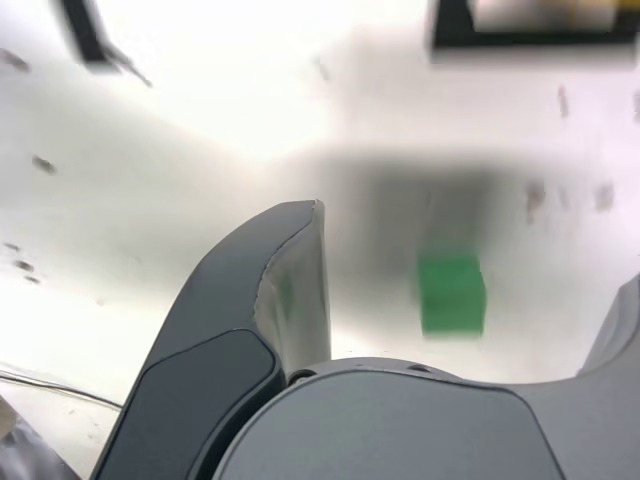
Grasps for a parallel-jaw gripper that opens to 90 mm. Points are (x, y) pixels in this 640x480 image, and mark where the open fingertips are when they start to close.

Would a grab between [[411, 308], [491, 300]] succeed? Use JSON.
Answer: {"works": true}

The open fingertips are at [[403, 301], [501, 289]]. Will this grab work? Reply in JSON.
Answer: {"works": true}

